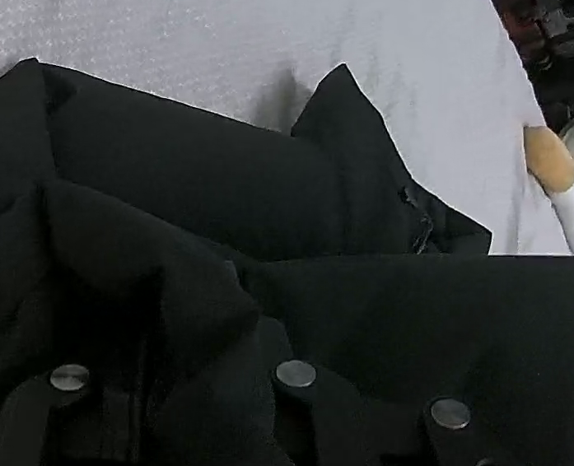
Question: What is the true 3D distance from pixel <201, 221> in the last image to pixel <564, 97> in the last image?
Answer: That's roughly 76.3 in.

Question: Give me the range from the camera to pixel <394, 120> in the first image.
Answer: Depth: 17.6 in.

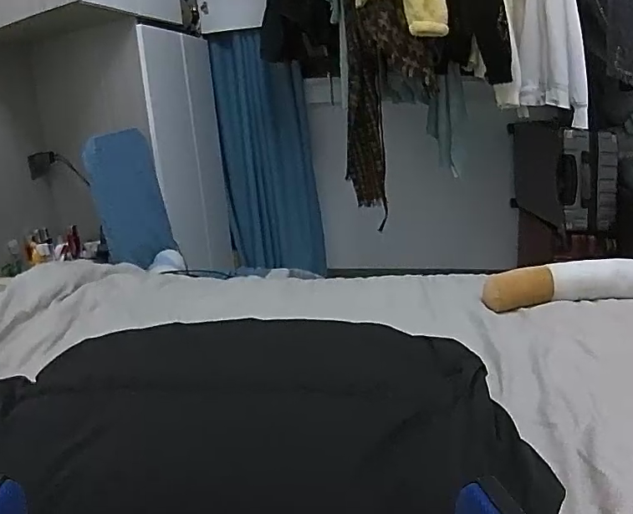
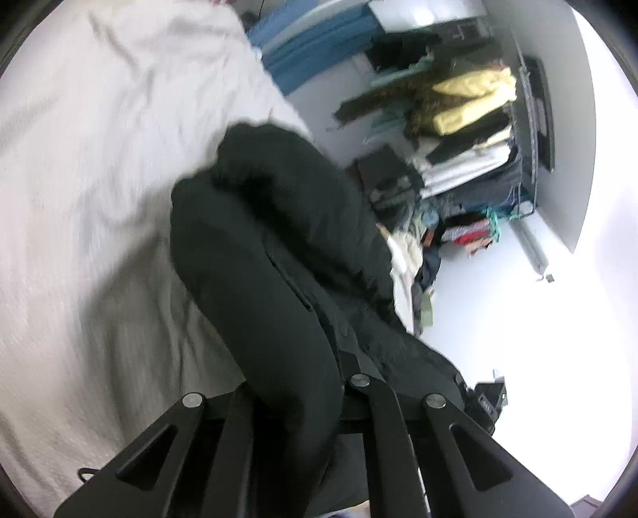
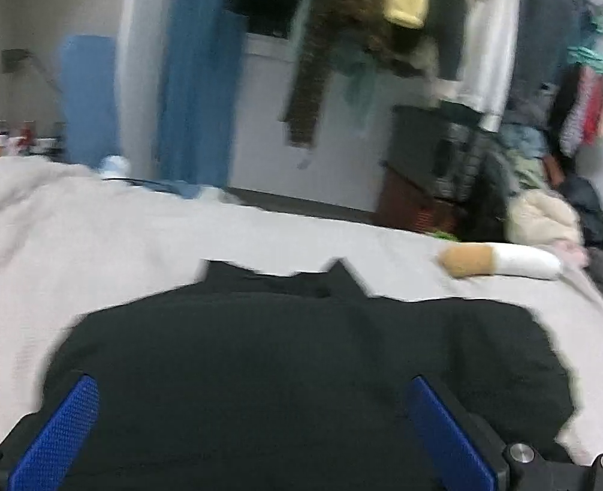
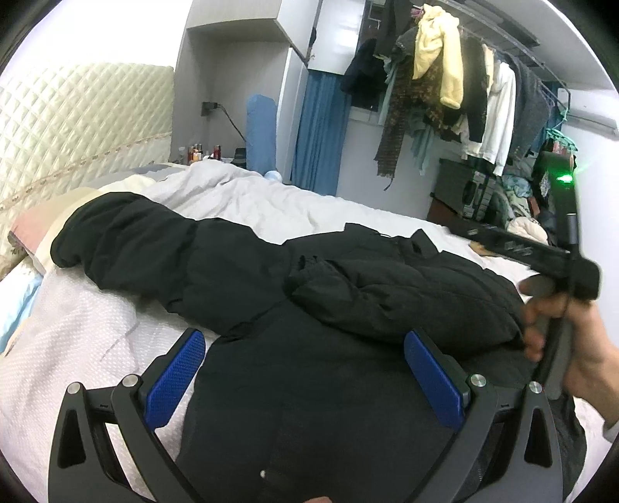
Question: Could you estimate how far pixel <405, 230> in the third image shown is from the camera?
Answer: Looks like 85.8 in.

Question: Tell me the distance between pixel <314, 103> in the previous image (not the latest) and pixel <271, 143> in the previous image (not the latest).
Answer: Roughly 36.6 in.

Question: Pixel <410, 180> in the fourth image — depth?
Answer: 80.0 in, roughly.

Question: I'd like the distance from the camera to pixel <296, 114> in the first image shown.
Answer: Pixel <296, 114> in the first image shown sits about 13.8 in away.

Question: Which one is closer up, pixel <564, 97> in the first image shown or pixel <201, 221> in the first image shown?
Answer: Looks like pixel <201, 221> in the first image shown.

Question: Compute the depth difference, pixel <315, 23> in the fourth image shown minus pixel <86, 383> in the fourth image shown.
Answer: Depth difference is 43.6 in.

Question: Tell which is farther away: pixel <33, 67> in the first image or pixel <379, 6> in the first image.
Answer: Pixel <379, 6> in the first image is deeper.

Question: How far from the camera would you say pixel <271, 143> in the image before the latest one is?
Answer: The depth is 85.8 in.

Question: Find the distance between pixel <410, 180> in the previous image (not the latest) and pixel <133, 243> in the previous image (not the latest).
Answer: Close to 68.8 in.

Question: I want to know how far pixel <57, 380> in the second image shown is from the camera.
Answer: Approximately 18.3 in.

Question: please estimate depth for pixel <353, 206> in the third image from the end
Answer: That's 15.9 in.

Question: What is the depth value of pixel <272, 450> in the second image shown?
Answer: The camera is 14.0 in from pixel <272, 450> in the second image shown.

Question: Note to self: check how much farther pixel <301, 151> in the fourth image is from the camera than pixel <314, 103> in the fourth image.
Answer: 37.1 in more distance.

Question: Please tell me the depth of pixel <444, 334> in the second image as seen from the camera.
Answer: Roughly 32.9 in.

